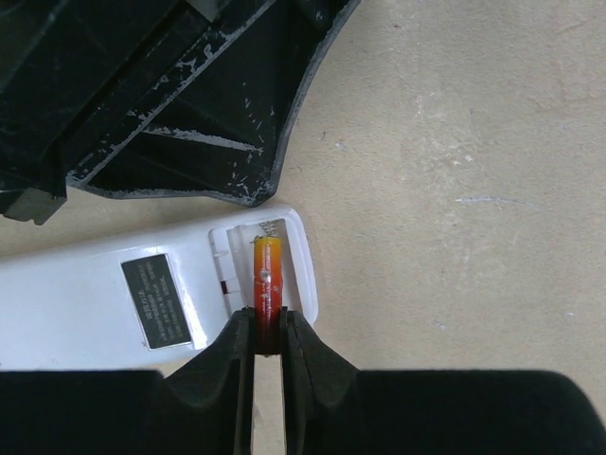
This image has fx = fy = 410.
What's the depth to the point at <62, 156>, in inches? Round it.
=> 3 in
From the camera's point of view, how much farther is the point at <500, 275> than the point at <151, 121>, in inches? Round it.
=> 4 in
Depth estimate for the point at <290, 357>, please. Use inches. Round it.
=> 4 in
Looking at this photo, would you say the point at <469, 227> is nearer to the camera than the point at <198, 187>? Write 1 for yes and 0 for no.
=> 0
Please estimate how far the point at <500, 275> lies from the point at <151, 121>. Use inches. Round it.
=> 6 in
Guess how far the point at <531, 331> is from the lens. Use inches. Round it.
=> 7 in
